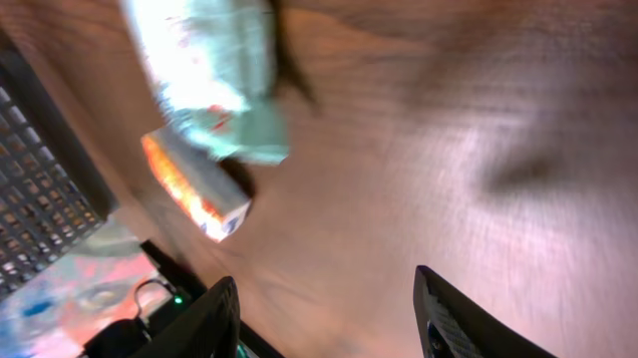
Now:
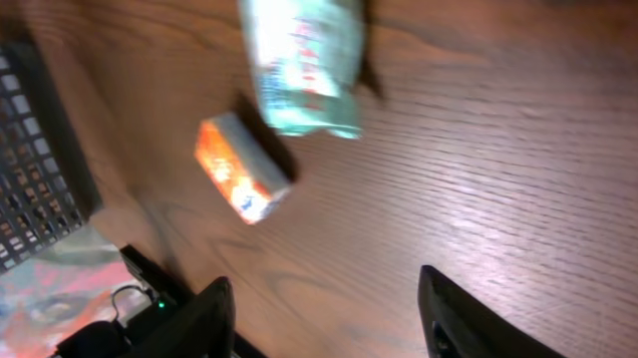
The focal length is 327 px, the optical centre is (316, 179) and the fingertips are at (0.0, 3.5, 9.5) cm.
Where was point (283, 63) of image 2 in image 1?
[173, 76]
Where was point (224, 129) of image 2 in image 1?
[163, 144]
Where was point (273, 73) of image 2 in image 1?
[167, 91]
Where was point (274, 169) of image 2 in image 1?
[228, 184]
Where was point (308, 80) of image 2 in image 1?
[208, 94]
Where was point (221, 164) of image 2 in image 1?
[171, 183]
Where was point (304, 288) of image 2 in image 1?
[290, 295]
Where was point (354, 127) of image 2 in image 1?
[277, 147]
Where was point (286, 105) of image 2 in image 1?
[193, 128]
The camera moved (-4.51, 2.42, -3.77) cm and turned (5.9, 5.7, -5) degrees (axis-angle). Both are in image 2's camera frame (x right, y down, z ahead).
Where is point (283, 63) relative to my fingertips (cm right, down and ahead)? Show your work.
Same point in image 1: (173, 76)
Lens distortion: small
Corrected for the turn = (173, 76) rotated by (-5.9, -5.7, 5) degrees = (146, 94)
Shift in x = 146 - 283 = -137 px
Pixels from centre = 146 - 316 = -170 px
Depth = (focal length * move right - pixels from centre * move ahead) / shift = (327 * (-4.51) - (-170) * (-3.77)) / (-137) = (-1474.77 - 640.9) / (-137) = -2115.67 / (-137) = 15.4 cm
Right of the camera = (x - centre x) * depth / focal length = (283 - 316) * 15.4 / 327 = -1.6 cm
Down from the camera = (y - centre y) * depth / focal length = (63 - 179) * 15.4 / 327 = -5.5 cm
Offset = (right, down, depth) - fingertips = (-1.6, -5.5, 15.4) - (0.0, 3.5, 9.5) = (-1.6, -9.0, 5.9) cm
Is that point where the fingertips would close? no
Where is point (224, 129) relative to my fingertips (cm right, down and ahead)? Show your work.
Same point in image 1: (163, 144)
Lens distortion: small
Corrected for the turn = (163, 144) rotated by (-5.9, -5.7, 5) degrees = (125, 162)
Shift in x = 125 - 224 = -99 px
Pixels from centre = 125 - 316 = -191 px
Depth = (focal length * move right - pixels from centre * move ahead) / shift = (327 * (-4.51) - (-191) * (-3.77)) / (-99) = (-1474.77 - 720.07) / (-99) = -2194.84 / (-99) = 22.2 cm
Right of the camera = (x - centre x) * depth / focal length = (224 - 316) * 22.2 / 327 = -6.2 cm
Down from the camera = (y - centre y) * depth / focal length = (129 - 179) * 22.2 / 327 = -3.4 cm
Offset = (right, down, depth) - fingertips = (-6.2, -3.4, 22.2) - (0.0, 3.5, 9.5) = (-6.2, -6.9, 12.7) cm
Is that point where the fingertips would close? no
